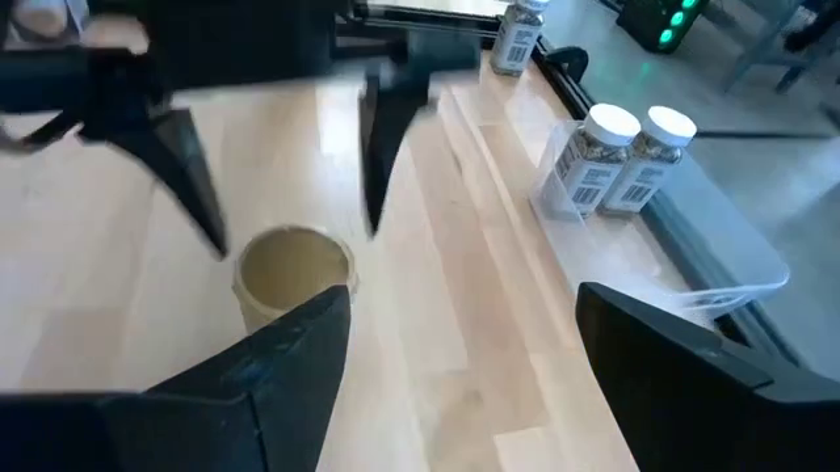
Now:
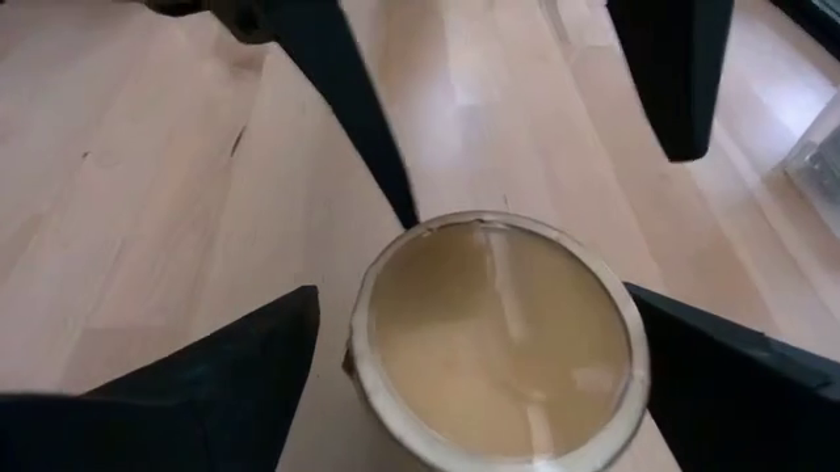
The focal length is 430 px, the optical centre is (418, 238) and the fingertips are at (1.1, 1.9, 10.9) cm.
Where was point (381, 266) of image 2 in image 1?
[245, 254]
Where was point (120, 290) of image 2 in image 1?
[72, 287]
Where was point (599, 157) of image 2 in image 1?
[414, 189]
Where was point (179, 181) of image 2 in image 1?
[110, 211]
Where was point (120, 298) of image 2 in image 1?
[73, 292]
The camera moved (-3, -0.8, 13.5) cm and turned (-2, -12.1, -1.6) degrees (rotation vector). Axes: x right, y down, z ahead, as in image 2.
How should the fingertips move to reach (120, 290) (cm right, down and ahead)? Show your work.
Match in image 1: (72, 287)
Lens distortion: small
With the camera's turn undone = (72, 287) rotated by (2, 12.1, 1.6) degrees = (201, 259)
Parallax in x = 201 - 120 = 81 px
Pixels from centre = 201 - 418 = -217 px
Depth = (focal length × move right - pixels from centre × move ahead) / parallax = (430 × (-3) - (-217) × 13.5) / 81 = (-1290 - (-2929.5)) / 81 = 1639.5 / 81 = 20.2 cm
Right of the camera ≈ -14.2 cm
Down from the camera ≈ 2.5 cm
Offset = (right, down, depth) - fingertips = (-14.2, 2.5, 20.2) - (1.1, 1.9, 10.9) = (-15.3, 0.6, 9.3) cm
Between the fingers? no
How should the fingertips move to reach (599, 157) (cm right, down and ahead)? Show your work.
Match in image 1: (414, 189)
Lens distortion: small
With the camera's turn undone = (414, 189) rotated by (2, 12.1, 1.6) degrees = (508, 174)
Parallax in x = 508 - 599 = -91 px
Pixels from centre = 508 - 418 = 90 px
Depth = (focal length × move right - pixels from centre × move ahead) / parallax = (430 × (-3) - 90 × 13.5) / (-91) = (-1290 - 1215) / (-91) = -2505 / (-91) = 27.5 cm
Right of the camera = (x - centre x) × depth / focal length = (599 - 418) × 27.5 / 430 = 11.6 cm
Down from the camera = (y - centre y) × depth / focal length = (157 - 238) × 27.5 / 430 = -5.2 cm
Offset = (right, down, depth) - fingertips = (11.6, -5.2, 27.5) - (1.1, 1.9, 10.9) = (10.5, -7.1, 16.6) cm
Between the fingers? no
